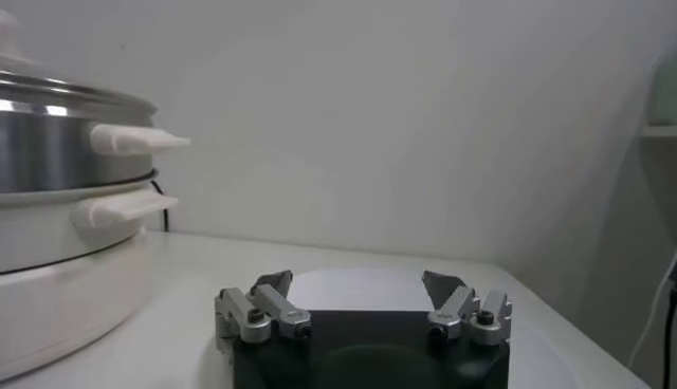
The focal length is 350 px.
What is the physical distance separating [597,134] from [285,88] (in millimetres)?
583

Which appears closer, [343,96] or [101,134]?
[101,134]

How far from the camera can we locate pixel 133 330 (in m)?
0.347

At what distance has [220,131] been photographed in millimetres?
624

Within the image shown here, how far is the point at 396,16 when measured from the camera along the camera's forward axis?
1.934 feet

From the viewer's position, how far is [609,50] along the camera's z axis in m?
0.608

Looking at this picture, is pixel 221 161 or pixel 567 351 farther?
pixel 221 161

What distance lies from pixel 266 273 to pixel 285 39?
0.394m

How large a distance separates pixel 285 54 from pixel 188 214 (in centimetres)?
34.3

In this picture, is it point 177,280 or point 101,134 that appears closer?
point 101,134

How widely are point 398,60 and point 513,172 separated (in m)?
0.301

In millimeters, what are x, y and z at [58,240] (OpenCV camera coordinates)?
(-222, 35, 268)

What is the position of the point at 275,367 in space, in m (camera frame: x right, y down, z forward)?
(-0.024, 0.062, 0.125)

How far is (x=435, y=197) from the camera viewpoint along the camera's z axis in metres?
0.658

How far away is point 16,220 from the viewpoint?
0.243 meters

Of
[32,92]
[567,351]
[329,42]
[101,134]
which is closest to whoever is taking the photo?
[32,92]

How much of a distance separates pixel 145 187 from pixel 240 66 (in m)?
0.336

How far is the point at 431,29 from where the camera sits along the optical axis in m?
0.596

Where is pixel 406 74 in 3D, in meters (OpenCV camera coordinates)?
(0.114, -0.215, 0.611)

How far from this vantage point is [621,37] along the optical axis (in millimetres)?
604

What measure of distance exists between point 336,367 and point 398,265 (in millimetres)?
510

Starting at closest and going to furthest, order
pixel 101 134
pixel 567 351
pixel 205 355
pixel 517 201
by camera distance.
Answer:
pixel 101 134
pixel 205 355
pixel 567 351
pixel 517 201

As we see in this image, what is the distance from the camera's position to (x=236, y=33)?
0.594m
